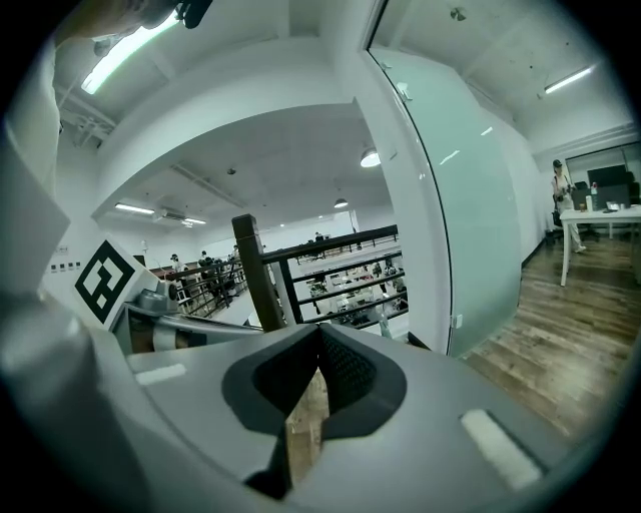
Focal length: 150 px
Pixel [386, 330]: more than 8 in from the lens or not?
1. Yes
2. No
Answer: 1. Yes
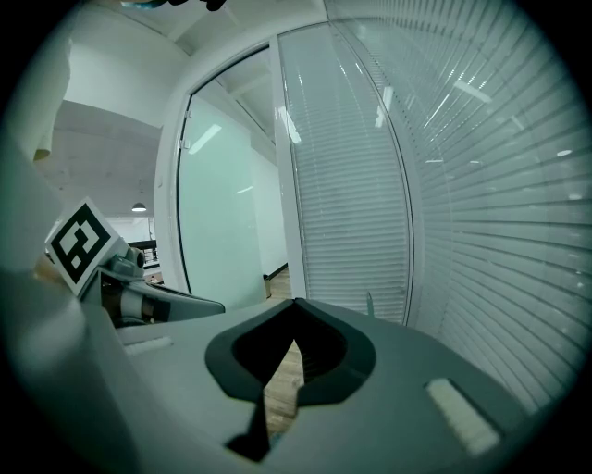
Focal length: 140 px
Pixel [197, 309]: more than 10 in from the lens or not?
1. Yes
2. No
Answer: 2. No
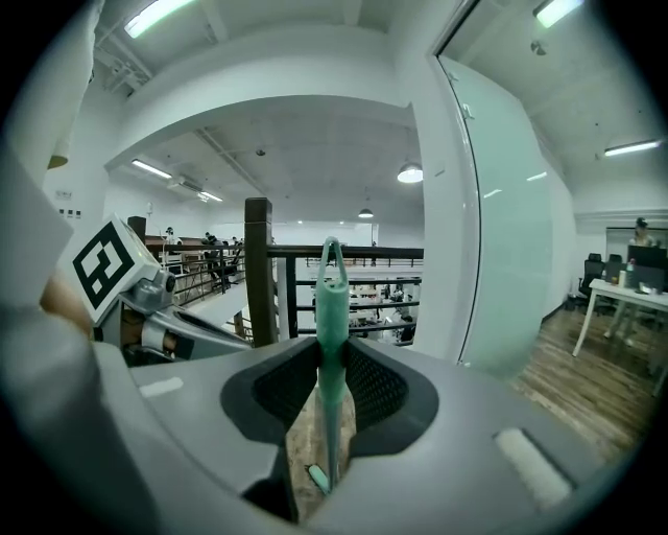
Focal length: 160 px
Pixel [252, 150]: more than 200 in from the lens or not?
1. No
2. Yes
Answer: 1. No
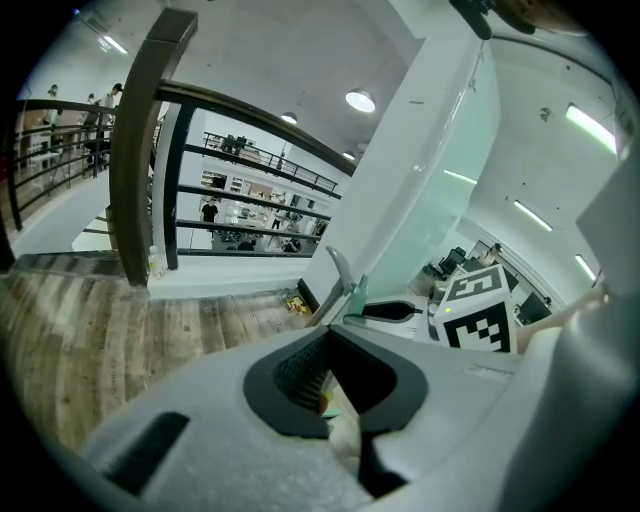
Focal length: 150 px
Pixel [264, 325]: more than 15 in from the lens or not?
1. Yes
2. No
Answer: 1. Yes
